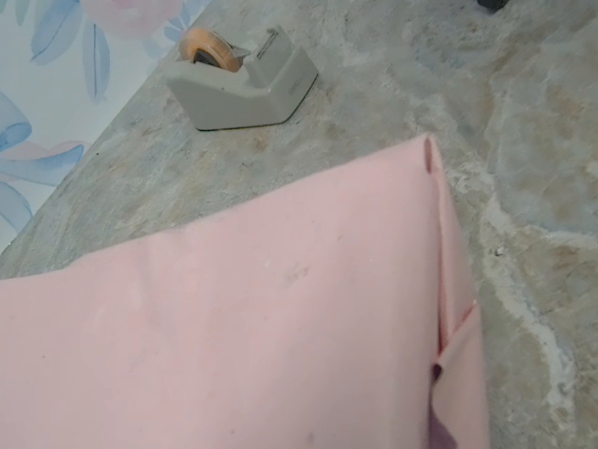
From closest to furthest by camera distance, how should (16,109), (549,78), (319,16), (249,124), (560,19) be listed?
(549,78), (560,19), (249,124), (319,16), (16,109)

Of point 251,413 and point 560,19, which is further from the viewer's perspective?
point 560,19

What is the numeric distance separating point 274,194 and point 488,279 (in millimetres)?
96

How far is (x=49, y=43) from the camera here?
534mm

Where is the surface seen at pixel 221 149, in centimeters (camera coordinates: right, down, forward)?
(-5.9, -5.3, 36.2)

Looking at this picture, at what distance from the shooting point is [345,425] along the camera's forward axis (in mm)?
82

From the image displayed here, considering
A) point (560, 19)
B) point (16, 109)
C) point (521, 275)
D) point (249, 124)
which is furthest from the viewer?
point (16, 109)

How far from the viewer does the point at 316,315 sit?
100 mm

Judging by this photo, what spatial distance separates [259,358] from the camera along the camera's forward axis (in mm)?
103

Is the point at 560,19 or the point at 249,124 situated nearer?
the point at 560,19

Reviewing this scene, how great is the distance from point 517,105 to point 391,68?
0.097 m

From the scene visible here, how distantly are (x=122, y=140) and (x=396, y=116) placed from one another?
325mm

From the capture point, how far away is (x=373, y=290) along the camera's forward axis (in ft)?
0.313

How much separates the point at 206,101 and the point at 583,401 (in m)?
0.307

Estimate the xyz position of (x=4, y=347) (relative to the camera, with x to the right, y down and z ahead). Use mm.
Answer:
(-112, 44, 175)

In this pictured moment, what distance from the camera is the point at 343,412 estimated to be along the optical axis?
0.083 metres

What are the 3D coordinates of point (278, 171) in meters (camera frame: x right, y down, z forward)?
(-0.013, -0.031, 0.303)

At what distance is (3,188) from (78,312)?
430mm

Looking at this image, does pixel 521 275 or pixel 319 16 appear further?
pixel 319 16

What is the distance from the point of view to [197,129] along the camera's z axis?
407mm

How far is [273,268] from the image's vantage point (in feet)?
0.383

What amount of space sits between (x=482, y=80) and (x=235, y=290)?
0.633ft

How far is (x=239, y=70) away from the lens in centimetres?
33.9
